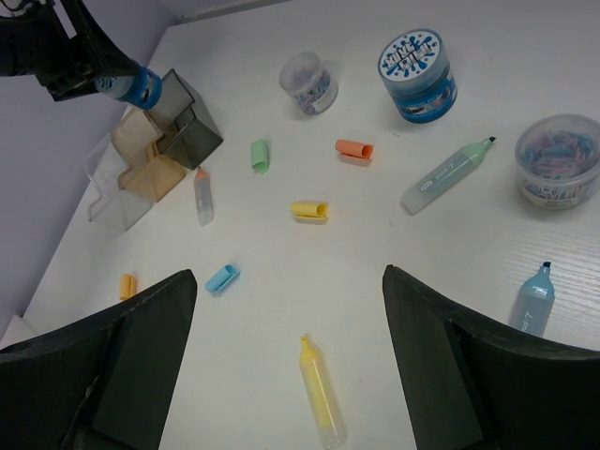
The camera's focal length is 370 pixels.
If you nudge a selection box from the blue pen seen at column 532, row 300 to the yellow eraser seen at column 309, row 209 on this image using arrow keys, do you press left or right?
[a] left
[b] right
a
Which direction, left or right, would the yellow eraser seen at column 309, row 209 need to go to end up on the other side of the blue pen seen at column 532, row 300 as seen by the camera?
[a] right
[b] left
a
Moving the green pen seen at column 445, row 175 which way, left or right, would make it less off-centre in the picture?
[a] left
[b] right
a
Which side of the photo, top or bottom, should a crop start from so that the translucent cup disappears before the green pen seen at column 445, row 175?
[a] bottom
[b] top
b
